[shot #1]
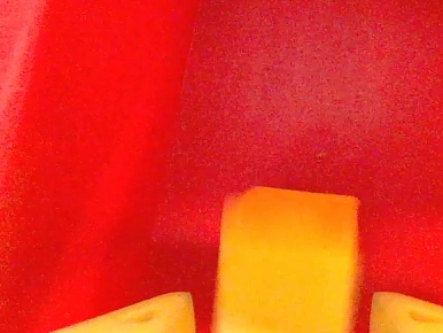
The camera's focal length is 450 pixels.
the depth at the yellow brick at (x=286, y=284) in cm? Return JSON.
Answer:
{"estimate_cm": 9.9}
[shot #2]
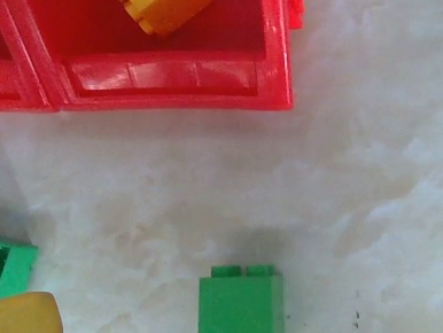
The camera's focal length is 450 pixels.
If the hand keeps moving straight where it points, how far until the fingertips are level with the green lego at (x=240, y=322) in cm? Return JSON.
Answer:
{"estimate_cm": 6.7}
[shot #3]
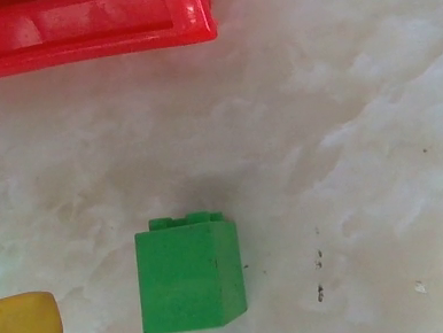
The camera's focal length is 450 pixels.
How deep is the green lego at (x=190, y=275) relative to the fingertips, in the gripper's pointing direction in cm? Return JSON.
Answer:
{"estimate_cm": 6.1}
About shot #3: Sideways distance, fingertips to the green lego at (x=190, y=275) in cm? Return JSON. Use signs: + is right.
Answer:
{"right_cm": -3.3}
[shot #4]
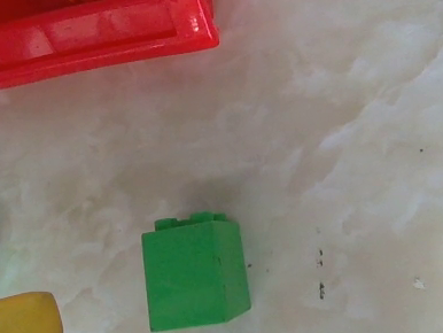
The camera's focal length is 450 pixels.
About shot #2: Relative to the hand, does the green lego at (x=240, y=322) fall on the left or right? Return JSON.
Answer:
{"estimate": "left"}
